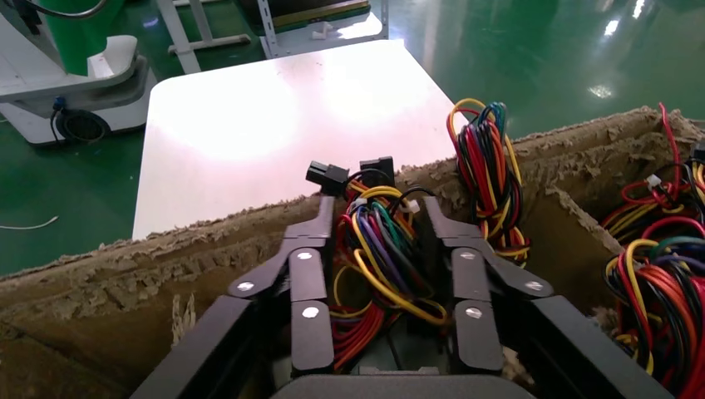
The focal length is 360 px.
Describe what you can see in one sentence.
My dark gripper is reaching over a worn cardboard box with bundles of colourful wires in it, with a white surface and a shiny green floor beyond.
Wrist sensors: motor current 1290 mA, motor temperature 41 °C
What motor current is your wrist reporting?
The motor current is 1290 mA.
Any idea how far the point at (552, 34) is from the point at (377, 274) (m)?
Around 2.644 m
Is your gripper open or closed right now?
It is partly open, with a gap between the fingers.
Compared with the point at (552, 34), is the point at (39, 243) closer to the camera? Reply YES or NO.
YES
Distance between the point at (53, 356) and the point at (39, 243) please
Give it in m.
Around 1.592 m
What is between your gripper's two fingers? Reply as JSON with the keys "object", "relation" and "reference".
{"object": "bundle of colourful wires", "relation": "between", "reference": "gripper fingers"}
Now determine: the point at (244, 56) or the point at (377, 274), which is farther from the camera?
The point at (244, 56)
